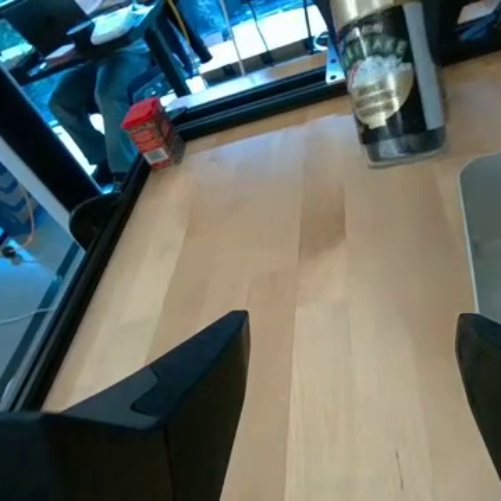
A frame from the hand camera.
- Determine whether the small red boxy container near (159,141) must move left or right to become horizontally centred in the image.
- right
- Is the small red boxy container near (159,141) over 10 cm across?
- no
